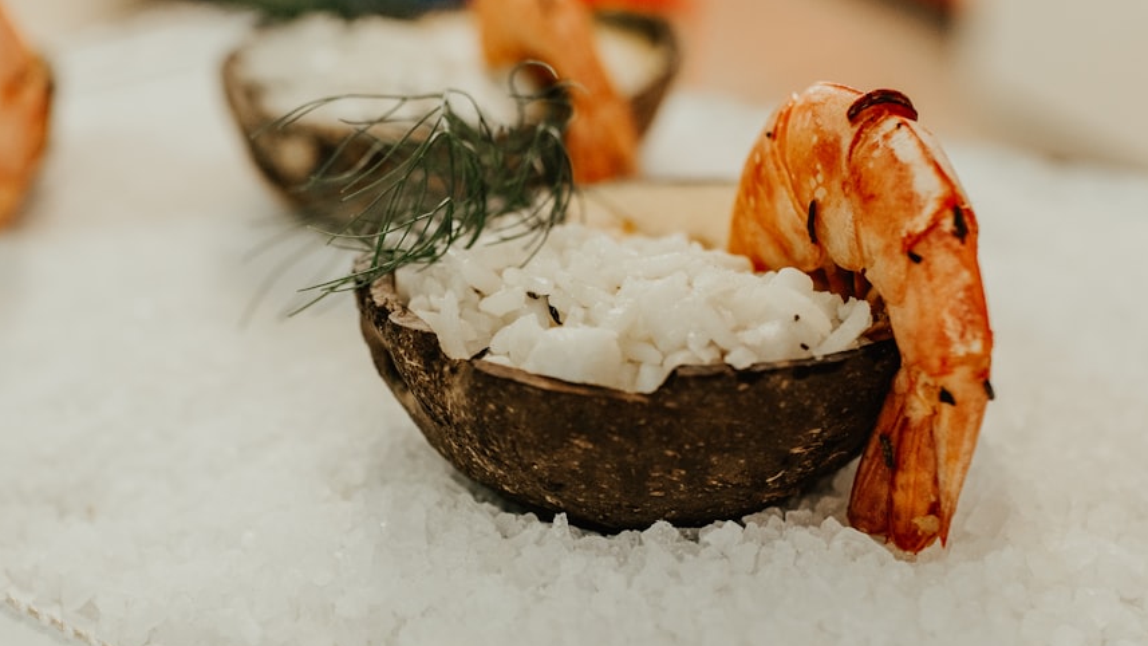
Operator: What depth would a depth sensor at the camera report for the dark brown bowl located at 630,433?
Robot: Around 38.6 cm.
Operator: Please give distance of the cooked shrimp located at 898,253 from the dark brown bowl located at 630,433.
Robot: 5.9 cm
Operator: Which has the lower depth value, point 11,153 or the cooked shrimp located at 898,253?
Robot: The cooked shrimp located at 898,253, by the look of it.
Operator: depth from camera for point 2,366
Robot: Roughly 50.7 cm.
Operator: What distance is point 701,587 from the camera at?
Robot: Approximately 39.1 cm.
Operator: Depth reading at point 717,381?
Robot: Its depth is about 38.0 cm.
